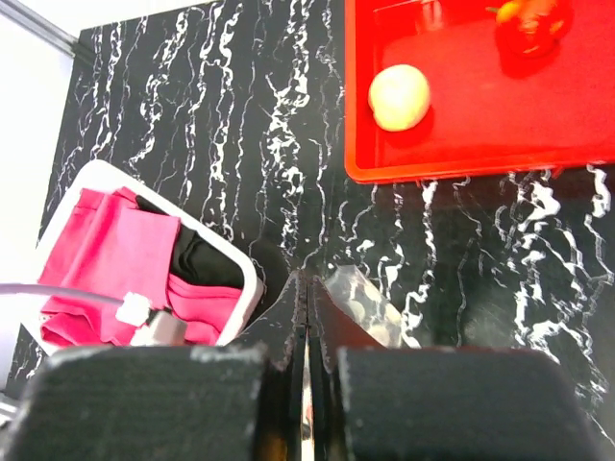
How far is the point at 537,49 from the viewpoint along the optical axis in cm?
42.4

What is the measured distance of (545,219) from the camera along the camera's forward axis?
414mm

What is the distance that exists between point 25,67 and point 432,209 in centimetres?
81.6

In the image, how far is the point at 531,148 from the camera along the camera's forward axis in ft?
1.404

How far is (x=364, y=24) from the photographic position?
482mm

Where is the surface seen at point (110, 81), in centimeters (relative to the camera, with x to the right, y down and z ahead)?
(-38.7, -29.5, 71.5)

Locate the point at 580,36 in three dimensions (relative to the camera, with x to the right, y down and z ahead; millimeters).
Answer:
(311, -229, 429)

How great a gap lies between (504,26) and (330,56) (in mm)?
229

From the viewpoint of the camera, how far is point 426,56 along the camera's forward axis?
493mm

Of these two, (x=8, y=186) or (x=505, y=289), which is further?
(x=8, y=186)

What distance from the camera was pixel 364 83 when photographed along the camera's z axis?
467mm

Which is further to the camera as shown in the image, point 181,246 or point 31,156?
point 31,156

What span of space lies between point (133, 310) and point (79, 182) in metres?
0.359

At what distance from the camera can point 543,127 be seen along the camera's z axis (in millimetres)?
428

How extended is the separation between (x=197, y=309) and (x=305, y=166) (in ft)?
0.790

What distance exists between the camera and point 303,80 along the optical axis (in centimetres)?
55.9

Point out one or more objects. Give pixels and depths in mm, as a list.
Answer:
- red tray (461, 171): 382 mm
- peach fruit (399, 97): 430 mm

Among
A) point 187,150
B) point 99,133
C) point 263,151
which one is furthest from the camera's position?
point 99,133
